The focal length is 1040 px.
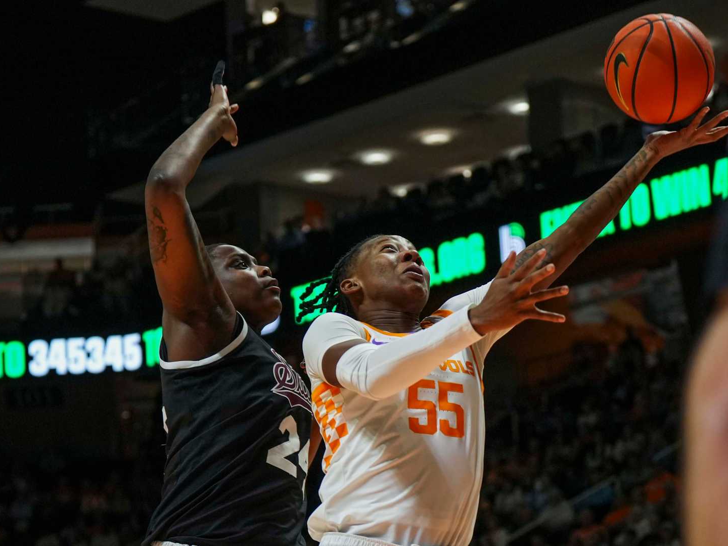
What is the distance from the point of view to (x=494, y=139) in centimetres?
1758

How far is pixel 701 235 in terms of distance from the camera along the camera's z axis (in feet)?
36.7

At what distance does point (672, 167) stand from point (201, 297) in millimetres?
7953

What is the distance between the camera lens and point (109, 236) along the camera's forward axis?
18978mm

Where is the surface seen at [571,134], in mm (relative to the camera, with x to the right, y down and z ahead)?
(2902, -1939, 14665)

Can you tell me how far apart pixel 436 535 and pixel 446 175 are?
16.6 m

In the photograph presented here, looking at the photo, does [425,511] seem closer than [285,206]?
Yes

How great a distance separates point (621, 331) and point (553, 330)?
1.56 m

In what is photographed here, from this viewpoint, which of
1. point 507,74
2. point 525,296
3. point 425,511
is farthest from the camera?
point 507,74

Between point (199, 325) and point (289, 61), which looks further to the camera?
point (289, 61)

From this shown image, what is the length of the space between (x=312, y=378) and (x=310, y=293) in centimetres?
70

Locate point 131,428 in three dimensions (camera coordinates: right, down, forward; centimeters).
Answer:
(-510, 341, 2282)

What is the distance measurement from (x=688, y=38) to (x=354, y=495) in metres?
2.30

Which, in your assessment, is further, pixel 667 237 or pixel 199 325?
pixel 667 237

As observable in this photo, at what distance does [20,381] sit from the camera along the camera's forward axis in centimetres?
1702

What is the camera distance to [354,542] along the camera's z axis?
2.76 meters

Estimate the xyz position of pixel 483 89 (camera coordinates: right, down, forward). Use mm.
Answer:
(1727, -2659, 15163)

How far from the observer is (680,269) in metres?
11.5

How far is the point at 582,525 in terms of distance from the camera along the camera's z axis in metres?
10.3

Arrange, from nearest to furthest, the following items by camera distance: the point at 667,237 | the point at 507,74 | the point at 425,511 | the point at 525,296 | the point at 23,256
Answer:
the point at 525,296, the point at 425,511, the point at 667,237, the point at 507,74, the point at 23,256

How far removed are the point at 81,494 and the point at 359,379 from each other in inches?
630

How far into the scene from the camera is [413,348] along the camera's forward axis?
2.32 metres

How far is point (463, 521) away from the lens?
281cm
